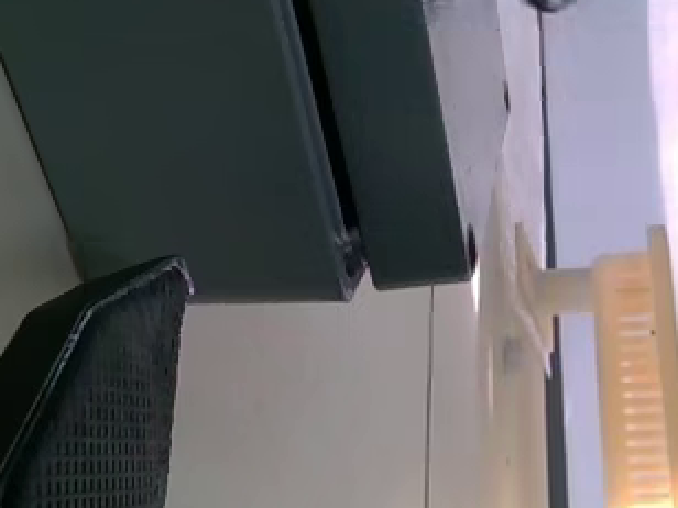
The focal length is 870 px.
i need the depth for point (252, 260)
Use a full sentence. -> Measured from the camera, point (252, 260) is 12.1 cm away.
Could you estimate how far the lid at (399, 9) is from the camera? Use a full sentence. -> Looking through the camera, the lid at (399, 9) is about 10.4 cm away.
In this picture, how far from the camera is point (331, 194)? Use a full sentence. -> Point (331, 194) appears at a camera distance of 11.5 cm.
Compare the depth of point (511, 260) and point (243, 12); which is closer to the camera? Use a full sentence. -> Between point (243, 12) and point (511, 260), the nearer to the camera turns out to be point (243, 12).
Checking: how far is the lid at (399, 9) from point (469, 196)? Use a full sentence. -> As the crow flies, the lid at (399, 9) to point (469, 196) is 3.0 cm.
